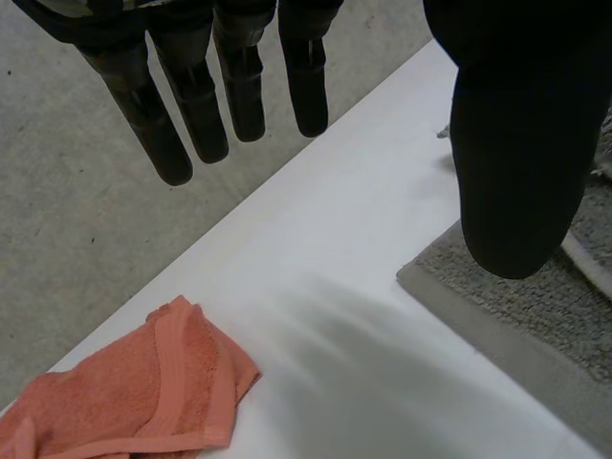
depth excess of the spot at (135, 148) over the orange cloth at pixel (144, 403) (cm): 27.0
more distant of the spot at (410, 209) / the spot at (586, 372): spot at (410, 209)
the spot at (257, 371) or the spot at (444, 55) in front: spot at (257, 371)
